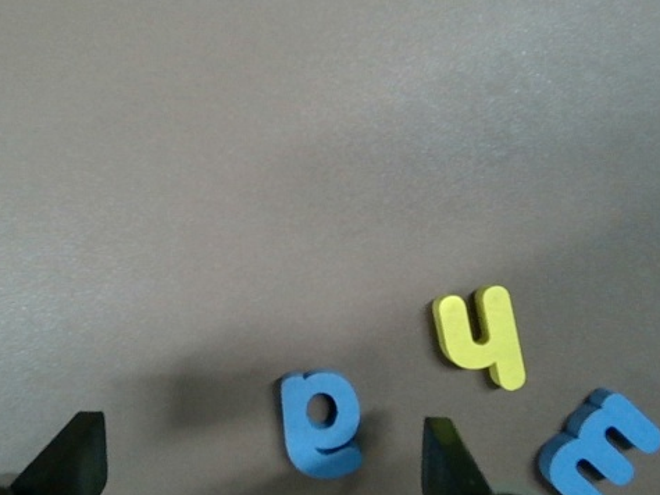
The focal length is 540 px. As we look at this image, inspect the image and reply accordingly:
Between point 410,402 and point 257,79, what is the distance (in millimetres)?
116

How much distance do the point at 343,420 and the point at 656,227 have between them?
0.401 ft

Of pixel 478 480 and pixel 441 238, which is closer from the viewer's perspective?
pixel 478 480

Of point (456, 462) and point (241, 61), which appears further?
point (241, 61)

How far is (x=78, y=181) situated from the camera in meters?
0.17

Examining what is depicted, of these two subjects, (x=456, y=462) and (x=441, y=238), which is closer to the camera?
(x=456, y=462)

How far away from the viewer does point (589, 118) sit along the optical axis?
182 mm

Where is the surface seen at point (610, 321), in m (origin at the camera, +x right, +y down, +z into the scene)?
(0.093, 0.025, 0.185)

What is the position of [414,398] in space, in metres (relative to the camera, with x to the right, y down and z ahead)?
(0.027, 0.049, 0.179)

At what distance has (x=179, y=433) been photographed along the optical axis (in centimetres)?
17.1

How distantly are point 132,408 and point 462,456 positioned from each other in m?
0.10

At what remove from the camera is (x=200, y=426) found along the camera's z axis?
17.2 centimetres

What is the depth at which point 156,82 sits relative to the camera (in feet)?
0.55

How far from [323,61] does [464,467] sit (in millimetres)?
125

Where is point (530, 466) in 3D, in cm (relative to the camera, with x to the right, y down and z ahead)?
(6.6, 7.3, 18.3)

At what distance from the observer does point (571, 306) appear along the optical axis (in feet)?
0.60

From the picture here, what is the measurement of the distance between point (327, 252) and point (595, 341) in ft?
0.31

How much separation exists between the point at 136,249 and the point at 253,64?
70mm

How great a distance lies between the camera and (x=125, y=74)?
0.547ft

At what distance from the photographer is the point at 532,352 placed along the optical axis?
182 mm

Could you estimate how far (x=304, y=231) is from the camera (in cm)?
17.4
